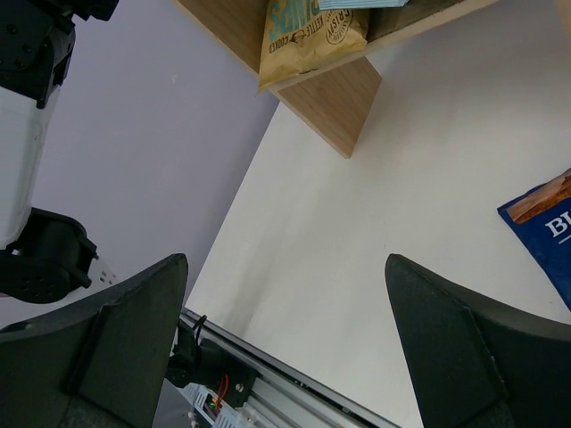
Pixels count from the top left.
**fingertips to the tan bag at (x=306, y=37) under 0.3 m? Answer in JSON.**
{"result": false}

